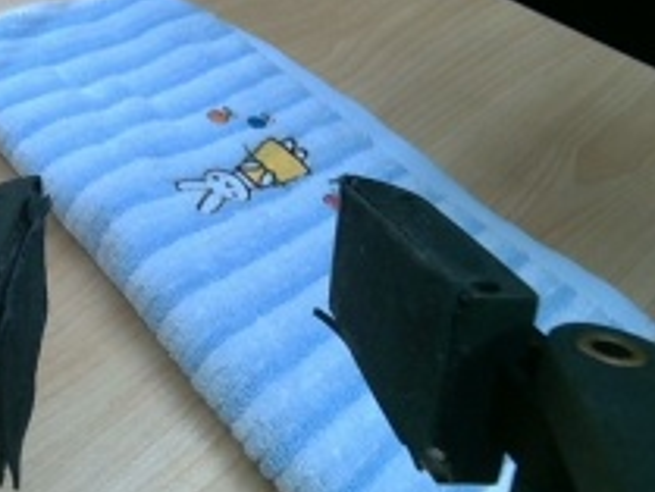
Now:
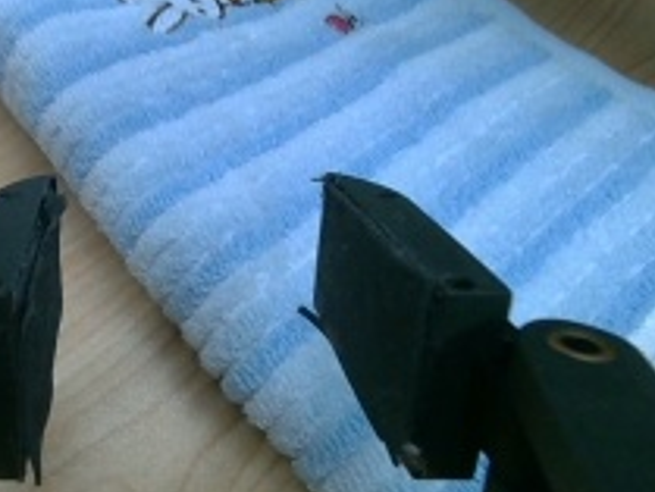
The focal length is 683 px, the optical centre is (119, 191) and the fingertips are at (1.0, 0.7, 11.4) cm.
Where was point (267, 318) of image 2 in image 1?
[289, 420]
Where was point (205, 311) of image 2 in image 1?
[248, 416]
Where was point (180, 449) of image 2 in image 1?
out of view
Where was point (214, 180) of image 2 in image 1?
[250, 324]
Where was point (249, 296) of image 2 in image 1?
[276, 405]
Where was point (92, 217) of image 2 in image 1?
[166, 349]
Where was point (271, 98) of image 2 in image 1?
[286, 261]
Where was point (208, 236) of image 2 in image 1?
[247, 364]
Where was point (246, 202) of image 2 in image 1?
[271, 339]
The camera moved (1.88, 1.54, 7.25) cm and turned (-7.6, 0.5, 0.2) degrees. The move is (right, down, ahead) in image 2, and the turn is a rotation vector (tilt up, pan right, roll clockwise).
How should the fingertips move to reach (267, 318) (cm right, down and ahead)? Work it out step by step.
In image 1: (289, 420)
Lens distortion: small, but the point shifts too little to triangulate reliably
Depth ≈ 13.2 cm
Right of the camera = (x - centre x) · depth / focal length = (267 - 119) · 13.2 / 683 = 2.9 cm
Down from the camera = (y - centre y) · depth / focal length = (318 - 191) · 13.2 / 683 = 2.5 cm
Offset = (right, down, depth) - fingertips = (2.9, 2.5, 13.2) - (1.0, 0.7, 11.4) = (1.9, 1.8, 1.8) cm
Would the fingertips close on that exact spot? no
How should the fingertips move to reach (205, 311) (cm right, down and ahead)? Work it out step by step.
In image 1: (248, 416)
Lens distortion: small
Without the rotation = (248, 416) rotated by (7.6, -0.5, -0.2) degrees = (238, 319)
Disparity in x = 238 - 205 = 33 px
Pixels from centre = 238 - 119 = 119 px
Depth = (focal length · move right - pixels from centre · move ahead) / disparity = (683 · 1.88 - 119 · 7.25) / 33 = (1284.04 - 862.75) / 33 = 421.29 / 33 = 12.8 cm
Right of the camera = (x - centre x) · depth / focal length = (205 - 119) · 12.8 / 683 = 1.6 cm
Down from the camera = (y - centre y) · depth / focal length = (311 - 191) · 12.8 / 683 = 2.2 cm
Offset = (right, down, depth) - fingertips = (1.6, 2.2, 12.8) - (1.0, 0.7, 11.4) = (0.6, 1.5, 1.4) cm
Would the fingertips close on that exact spot? maybe
